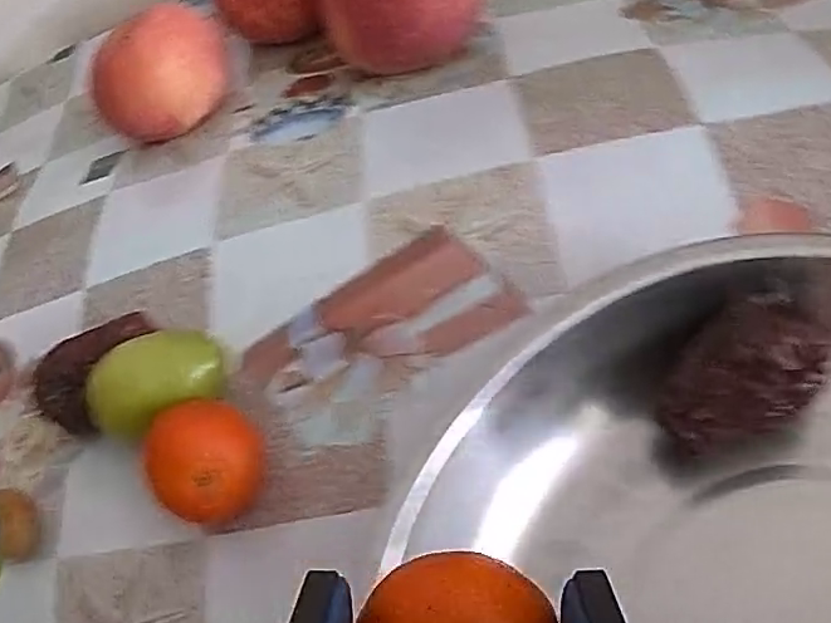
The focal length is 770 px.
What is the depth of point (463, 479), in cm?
21.2
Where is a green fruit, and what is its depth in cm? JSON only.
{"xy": [147, 374], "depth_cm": 24.4}
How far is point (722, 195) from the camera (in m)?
0.259
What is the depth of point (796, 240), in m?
0.213
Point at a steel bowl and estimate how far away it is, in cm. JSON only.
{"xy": [790, 562], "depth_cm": 20.1}
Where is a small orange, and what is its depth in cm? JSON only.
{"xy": [203, 454], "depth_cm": 22.7}
